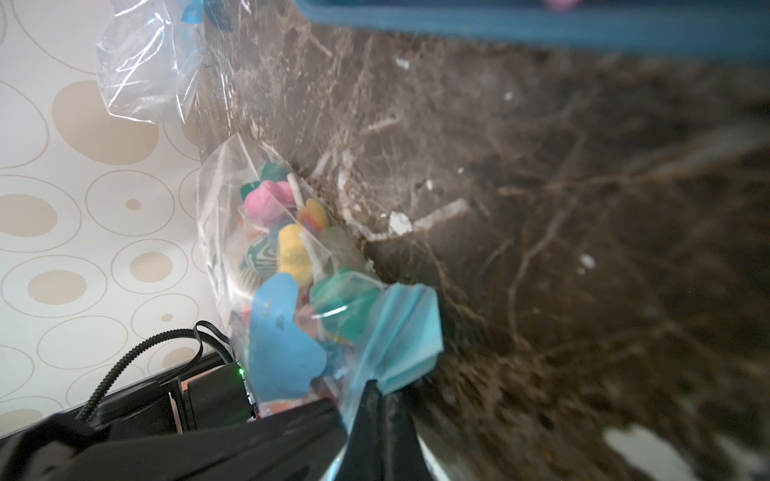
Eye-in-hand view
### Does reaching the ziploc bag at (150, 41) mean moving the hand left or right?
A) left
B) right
A) left

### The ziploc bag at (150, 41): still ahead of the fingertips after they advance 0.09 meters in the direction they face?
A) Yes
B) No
A) Yes

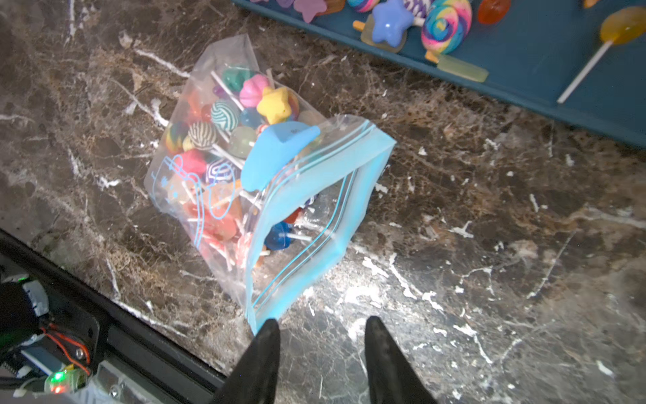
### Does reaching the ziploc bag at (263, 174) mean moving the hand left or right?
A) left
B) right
A) left

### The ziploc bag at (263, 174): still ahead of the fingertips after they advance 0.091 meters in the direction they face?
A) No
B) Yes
A) No

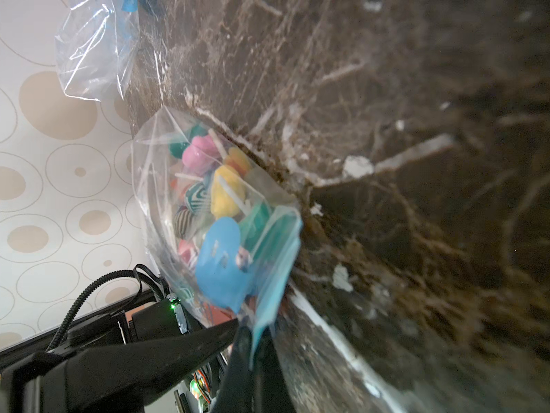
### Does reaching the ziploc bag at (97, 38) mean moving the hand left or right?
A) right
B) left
B) left

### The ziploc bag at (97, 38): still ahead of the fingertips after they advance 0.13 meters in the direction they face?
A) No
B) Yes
B) Yes

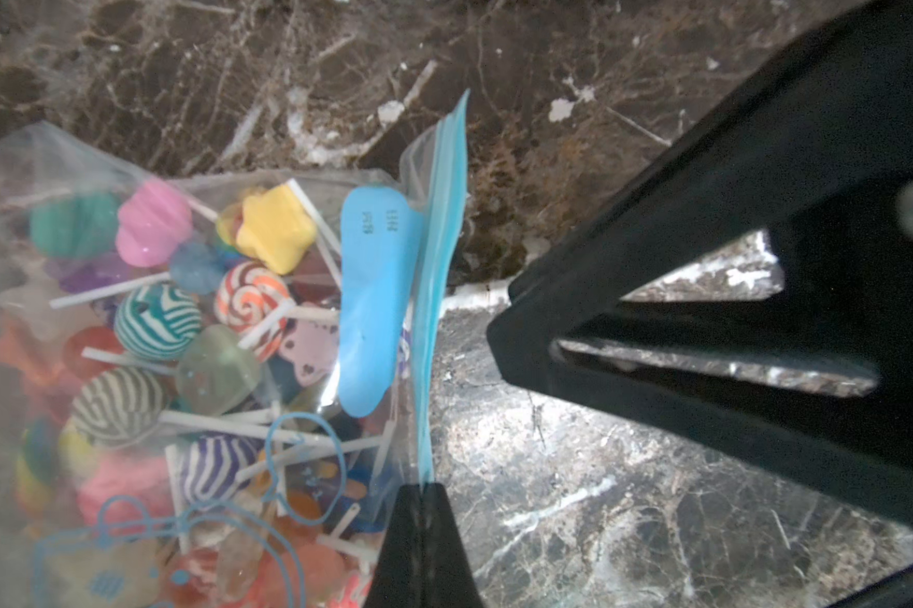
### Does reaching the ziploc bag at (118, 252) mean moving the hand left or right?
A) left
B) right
A) left

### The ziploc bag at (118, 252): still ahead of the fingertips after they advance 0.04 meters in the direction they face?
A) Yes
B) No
B) No

